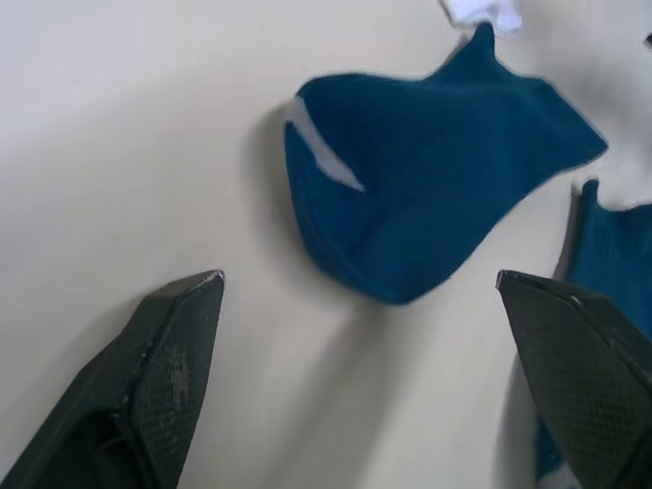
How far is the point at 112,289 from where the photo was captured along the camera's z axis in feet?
0.287

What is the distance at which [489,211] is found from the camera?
14.1 cm

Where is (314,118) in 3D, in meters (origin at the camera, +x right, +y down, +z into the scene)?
(-0.004, -0.037, 0.122)

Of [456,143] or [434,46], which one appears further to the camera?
[434,46]

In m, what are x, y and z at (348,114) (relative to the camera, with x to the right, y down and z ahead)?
(0.006, -0.040, 0.125)

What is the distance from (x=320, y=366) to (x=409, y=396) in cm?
3.0

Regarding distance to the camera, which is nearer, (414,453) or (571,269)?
(414,453)

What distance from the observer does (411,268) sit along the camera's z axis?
121mm

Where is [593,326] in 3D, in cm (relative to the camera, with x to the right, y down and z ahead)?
(4.4, 1.4, 6.6)

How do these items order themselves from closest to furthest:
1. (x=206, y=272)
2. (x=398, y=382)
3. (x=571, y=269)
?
(x=206, y=272), (x=398, y=382), (x=571, y=269)

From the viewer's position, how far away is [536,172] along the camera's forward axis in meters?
0.167

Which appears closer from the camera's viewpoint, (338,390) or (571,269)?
(338,390)

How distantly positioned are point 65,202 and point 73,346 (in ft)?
0.105

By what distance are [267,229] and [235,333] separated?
30 millimetres

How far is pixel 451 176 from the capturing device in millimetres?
136

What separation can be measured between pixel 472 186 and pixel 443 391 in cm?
6.8

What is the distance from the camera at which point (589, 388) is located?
67mm

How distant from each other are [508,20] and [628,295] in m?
0.175

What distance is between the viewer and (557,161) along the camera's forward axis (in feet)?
0.569

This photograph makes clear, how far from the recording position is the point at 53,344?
0.257 ft

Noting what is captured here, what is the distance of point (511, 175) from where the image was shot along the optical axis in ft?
0.510

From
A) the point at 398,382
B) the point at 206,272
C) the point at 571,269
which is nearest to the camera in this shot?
the point at 206,272
